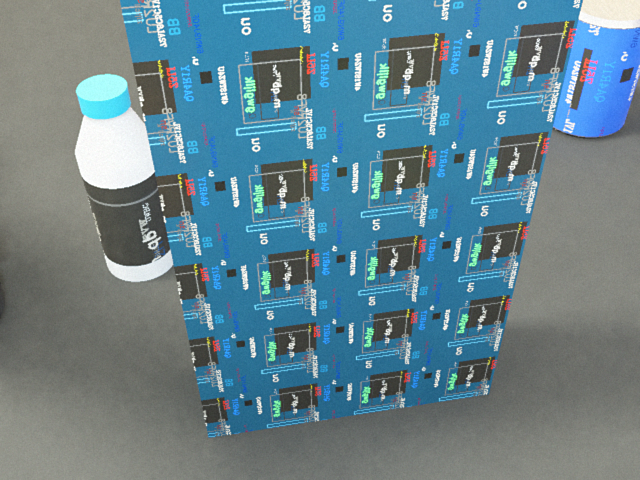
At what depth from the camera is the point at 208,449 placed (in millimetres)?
437

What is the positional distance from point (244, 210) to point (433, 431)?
0.197 metres

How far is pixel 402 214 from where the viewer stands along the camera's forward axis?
348 mm

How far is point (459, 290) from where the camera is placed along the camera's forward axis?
1.283 feet

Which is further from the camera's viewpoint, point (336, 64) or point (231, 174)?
point (231, 174)

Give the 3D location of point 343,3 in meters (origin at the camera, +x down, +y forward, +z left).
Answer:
(-0.085, 0.272, -0.008)

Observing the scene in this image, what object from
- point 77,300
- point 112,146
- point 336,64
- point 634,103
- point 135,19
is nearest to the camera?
point 135,19

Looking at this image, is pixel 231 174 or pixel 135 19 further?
pixel 231 174

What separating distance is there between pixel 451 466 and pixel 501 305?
0.098 meters

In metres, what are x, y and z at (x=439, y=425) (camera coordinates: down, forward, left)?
(0.110, 0.447, -0.071)

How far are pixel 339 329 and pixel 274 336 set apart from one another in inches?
1.35

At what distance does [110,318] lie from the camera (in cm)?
51.1

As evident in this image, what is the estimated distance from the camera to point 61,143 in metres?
0.659

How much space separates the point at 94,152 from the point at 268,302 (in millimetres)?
170

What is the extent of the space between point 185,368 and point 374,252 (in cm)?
17.9

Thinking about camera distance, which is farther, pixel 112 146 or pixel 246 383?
pixel 112 146

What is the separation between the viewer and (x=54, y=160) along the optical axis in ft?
2.105

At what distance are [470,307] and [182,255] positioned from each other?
0.516 feet

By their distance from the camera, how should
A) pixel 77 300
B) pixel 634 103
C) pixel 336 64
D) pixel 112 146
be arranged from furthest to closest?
pixel 634 103
pixel 77 300
pixel 112 146
pixel 336 64

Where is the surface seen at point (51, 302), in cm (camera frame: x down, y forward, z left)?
(4.3, 52.3, 18.6)

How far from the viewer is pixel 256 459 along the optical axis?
0.432 m

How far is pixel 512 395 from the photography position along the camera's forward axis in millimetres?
462

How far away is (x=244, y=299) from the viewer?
36.8 cm
